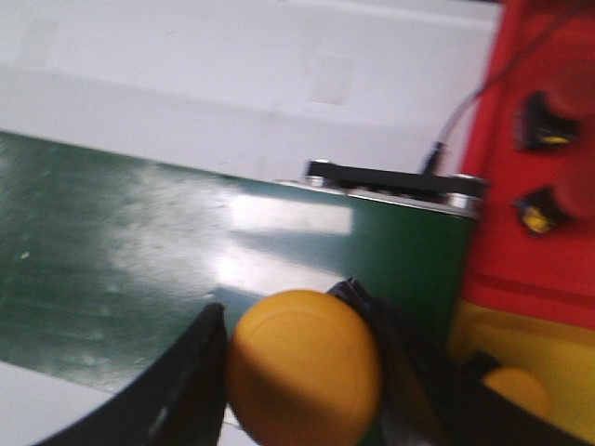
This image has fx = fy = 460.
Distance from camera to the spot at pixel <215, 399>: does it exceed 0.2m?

No

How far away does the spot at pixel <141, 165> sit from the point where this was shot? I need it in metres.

About 0.308m

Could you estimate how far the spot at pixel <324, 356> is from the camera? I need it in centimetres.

About 9.3cm

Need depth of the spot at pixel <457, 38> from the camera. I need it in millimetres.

About 368mm

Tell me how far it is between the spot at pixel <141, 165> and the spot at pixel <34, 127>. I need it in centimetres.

About 16.5cm

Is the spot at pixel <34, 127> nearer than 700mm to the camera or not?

Yes

